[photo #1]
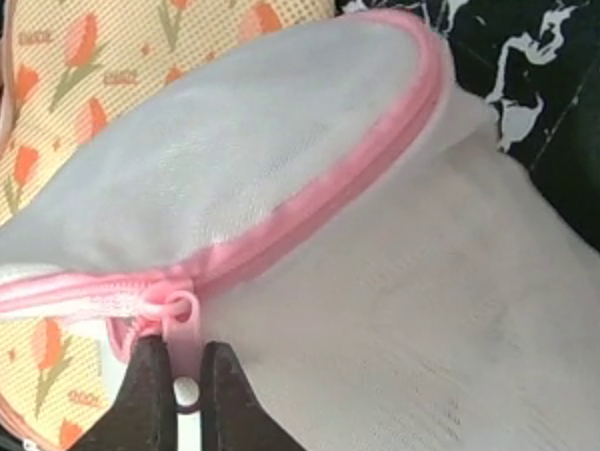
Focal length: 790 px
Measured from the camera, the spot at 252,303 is 5.9 in away.
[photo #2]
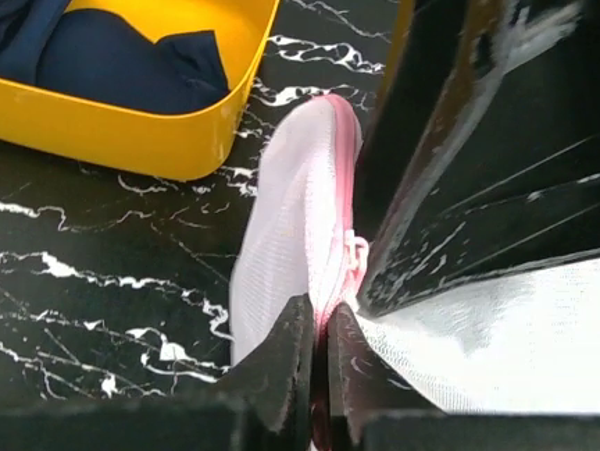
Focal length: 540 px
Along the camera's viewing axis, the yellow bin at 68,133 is 15.3 in out.
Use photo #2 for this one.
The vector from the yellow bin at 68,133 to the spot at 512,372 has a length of 13.1 in.
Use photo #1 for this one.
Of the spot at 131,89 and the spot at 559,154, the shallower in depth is the spot at 559,154.
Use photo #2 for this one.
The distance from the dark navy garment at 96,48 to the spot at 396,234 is 14.5 in.
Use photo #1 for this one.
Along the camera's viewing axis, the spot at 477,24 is 12.9 in out.
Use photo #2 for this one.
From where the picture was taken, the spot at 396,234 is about 5.5 in away.
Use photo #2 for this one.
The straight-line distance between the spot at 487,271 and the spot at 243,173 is 13.3 in.
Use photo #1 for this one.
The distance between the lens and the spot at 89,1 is 15.5 in.
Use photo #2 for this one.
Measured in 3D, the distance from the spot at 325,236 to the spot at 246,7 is 15.9 in.
